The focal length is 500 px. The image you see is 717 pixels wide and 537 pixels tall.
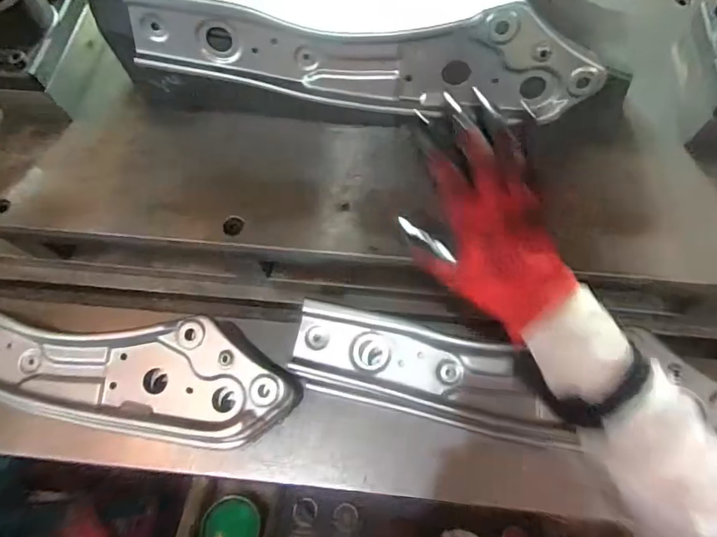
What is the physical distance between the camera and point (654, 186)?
0.490 meters

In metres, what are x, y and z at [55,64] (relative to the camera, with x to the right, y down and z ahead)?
(-0.319, -0.216, 0.513)

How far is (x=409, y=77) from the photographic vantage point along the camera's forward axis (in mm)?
467

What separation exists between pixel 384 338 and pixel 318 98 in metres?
0.259

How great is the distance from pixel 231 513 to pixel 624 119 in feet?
2.187

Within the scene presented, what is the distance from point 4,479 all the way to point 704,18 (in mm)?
1108

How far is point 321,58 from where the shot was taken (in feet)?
1.523

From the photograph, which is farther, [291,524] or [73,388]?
[291,524]

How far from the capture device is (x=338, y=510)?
63.5 cm

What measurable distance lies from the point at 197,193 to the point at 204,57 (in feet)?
0.472

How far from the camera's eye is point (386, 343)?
1.770ft

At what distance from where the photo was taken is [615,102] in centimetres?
48.1

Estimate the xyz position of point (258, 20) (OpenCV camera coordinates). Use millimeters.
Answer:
(-92, -229, 440)

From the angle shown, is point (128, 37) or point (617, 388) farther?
point (128, 37)

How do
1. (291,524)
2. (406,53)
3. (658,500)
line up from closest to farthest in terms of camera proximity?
(658,500)
(406,53)
(291,524)

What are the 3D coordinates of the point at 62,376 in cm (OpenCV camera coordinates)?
(-31.1, 11.1, 54.3)

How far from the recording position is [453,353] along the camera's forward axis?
52.3 centimetres

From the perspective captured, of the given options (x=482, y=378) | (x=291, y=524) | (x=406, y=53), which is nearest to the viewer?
(x=406, y=53)

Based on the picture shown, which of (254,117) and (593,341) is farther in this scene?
(254,117)

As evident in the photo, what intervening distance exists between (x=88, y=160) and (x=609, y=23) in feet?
1.878

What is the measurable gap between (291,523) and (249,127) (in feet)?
1.558

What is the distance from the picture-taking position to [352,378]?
542mm

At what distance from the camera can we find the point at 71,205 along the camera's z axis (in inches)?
20.42
